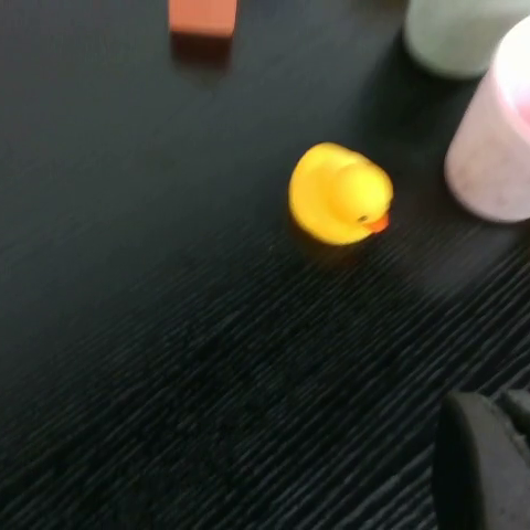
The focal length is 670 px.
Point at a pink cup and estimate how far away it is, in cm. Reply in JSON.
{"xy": [517, 155], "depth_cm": 29.0}
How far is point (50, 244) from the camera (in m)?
0.329
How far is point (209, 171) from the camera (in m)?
0.352
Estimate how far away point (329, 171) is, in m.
0.322
